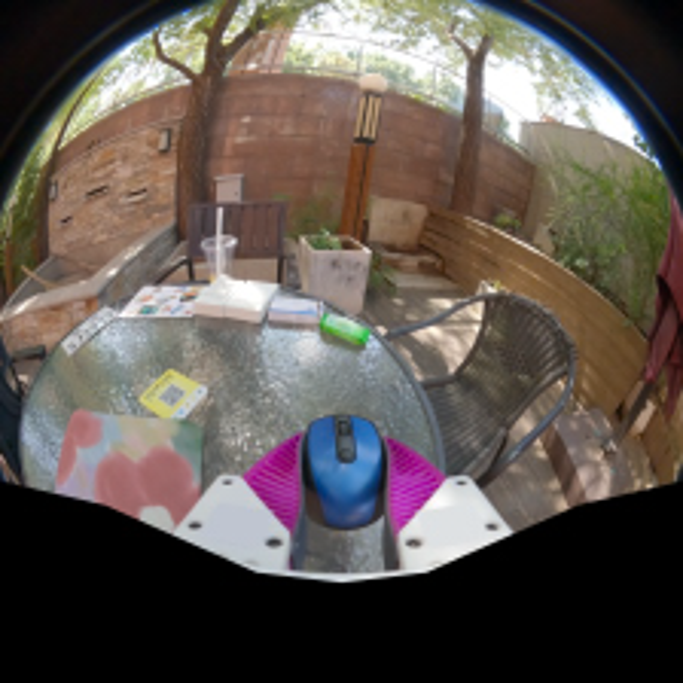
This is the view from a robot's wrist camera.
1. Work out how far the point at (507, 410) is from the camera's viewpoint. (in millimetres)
778 millimetres.
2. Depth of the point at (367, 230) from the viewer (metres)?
3.098 metres.
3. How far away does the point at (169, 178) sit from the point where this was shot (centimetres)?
206.8 centimetres.
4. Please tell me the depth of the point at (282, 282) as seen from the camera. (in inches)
48.8 inches.
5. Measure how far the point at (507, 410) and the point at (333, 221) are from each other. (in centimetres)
307.4 centimetres.
